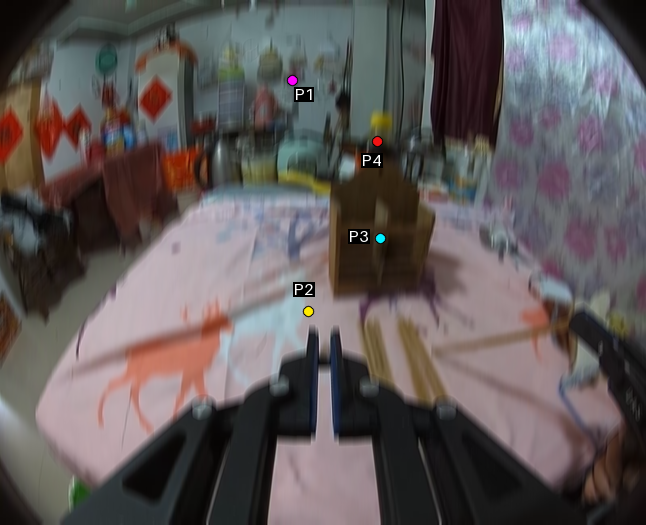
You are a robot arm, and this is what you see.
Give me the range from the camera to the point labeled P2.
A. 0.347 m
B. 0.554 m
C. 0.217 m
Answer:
A
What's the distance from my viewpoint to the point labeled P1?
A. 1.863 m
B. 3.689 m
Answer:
A
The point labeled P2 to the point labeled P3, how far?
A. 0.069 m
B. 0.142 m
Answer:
B
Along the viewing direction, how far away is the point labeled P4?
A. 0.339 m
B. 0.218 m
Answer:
A
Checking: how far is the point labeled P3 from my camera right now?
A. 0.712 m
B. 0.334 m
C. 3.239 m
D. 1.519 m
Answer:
B
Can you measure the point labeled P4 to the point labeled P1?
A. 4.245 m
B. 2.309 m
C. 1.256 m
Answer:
B
